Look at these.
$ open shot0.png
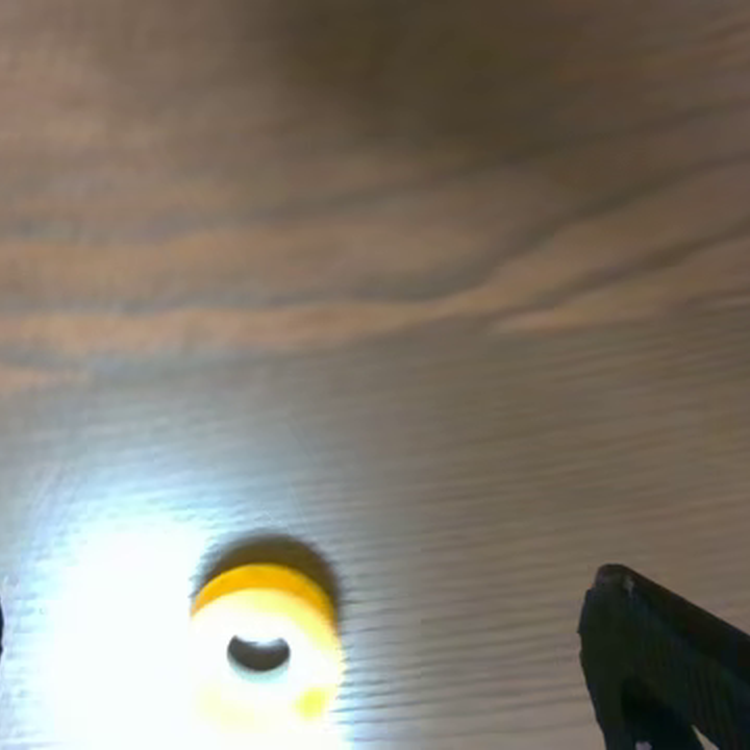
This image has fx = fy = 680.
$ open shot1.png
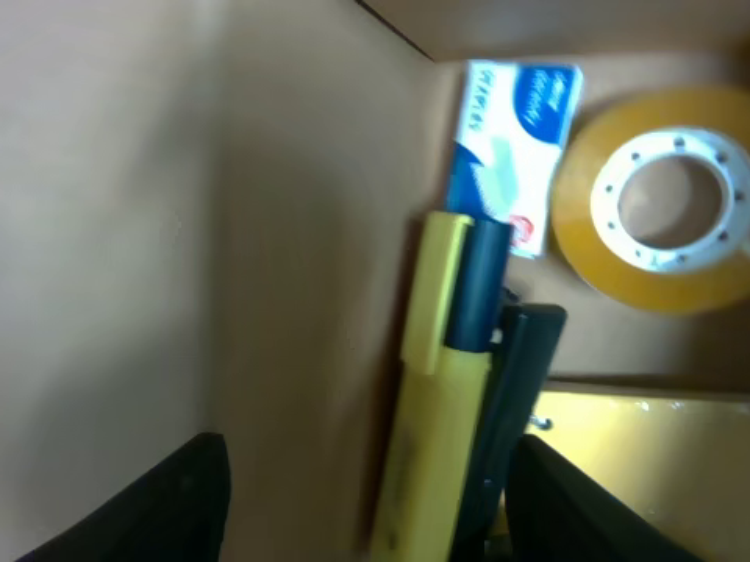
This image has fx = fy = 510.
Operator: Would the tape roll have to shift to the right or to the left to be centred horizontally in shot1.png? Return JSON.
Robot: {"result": "left"}
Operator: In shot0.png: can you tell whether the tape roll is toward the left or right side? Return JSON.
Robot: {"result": "left"}
